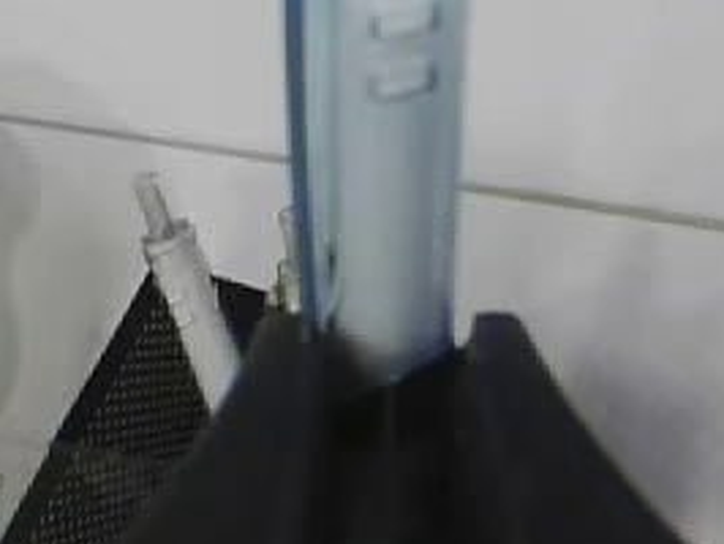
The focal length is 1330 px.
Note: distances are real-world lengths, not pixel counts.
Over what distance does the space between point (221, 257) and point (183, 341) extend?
141 millimetres

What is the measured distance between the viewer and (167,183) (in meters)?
0.433

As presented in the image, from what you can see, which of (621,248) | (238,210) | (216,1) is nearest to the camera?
(621,248)

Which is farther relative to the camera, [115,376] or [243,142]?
[243,142]

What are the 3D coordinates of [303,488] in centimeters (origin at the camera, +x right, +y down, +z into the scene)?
(-0.4, 1.4, 9.1)

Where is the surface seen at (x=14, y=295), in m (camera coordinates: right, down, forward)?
(-0.107, 0.006, 0.420)

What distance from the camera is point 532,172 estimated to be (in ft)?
1.342

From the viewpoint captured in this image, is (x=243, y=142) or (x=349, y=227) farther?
(x=243, y=142)

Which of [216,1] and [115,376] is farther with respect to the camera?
[216,1]

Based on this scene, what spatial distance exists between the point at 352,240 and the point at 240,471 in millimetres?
25

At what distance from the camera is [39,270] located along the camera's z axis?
1.390ft

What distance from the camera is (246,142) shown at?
43.6 centimetres

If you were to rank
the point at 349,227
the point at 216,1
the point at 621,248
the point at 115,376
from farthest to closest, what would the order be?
the point at 216,1 → the point at 621,248 → the point at 115,376 → the point at 349,227

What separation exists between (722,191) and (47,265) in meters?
0.208

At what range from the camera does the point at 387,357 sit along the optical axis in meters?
0.113

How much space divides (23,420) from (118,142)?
99 mm

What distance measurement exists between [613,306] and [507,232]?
40 millimetres

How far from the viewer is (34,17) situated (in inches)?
19.04

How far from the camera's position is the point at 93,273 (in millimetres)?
419

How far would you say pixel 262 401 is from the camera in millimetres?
101

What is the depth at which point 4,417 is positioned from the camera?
399 mm

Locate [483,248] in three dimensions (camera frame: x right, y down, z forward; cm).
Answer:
(3.6, -0.7, 39.9)

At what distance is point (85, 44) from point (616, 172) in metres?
0.196
